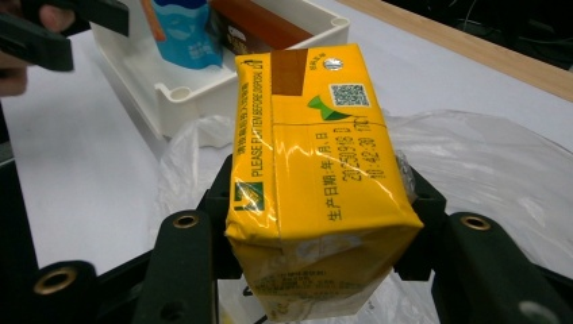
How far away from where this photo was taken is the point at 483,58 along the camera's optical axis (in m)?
0.402

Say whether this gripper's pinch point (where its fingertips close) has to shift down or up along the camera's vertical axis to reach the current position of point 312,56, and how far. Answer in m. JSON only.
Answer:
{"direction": "up", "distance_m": 0.037}

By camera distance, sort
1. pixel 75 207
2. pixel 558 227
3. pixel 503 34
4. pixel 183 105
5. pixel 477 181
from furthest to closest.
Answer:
pixel 503 34 → pixel 75 207 → pixel 183 105 → pixel 477 181 → pixel 558 227

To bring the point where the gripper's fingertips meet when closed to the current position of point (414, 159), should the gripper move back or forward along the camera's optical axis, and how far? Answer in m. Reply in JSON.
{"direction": "forward", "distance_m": 0.098}

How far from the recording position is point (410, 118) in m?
0.190

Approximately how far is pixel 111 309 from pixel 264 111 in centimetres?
5.4

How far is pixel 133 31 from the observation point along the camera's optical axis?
43.3 centimetres

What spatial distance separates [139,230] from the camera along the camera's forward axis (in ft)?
0.806

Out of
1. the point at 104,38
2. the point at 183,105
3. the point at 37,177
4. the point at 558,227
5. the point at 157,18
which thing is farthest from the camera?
the point at 104,38

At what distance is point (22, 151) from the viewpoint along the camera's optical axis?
12.29 inches

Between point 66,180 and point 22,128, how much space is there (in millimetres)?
119

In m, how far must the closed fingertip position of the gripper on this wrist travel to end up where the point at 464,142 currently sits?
0.128

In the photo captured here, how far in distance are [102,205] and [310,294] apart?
0.807 ft

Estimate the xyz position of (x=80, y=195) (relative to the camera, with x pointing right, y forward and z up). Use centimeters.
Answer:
(-19.1, 27.2, -3.1)

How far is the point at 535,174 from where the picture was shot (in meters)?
0.161

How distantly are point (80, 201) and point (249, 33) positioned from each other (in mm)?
249

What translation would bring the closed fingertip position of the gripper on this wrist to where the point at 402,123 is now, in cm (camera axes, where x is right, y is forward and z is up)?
(6.8, 8.1, 3.2)

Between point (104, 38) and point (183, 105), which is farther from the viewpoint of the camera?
point (104, 38)

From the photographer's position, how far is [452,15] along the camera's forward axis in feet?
5.494

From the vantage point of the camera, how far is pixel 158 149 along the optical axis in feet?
0.995

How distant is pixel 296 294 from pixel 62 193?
0.930ft

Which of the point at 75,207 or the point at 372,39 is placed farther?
the point at 372,39

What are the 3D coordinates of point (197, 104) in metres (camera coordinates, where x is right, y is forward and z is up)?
(-0.071, 0.237, 0.046)

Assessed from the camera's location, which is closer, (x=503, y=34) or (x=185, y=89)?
(x=185, y=89)

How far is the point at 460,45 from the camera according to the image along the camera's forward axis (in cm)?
42.7

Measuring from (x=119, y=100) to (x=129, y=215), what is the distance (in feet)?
0.570

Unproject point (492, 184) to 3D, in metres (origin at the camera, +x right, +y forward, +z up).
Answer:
(0.137, 0.193, -0.015)
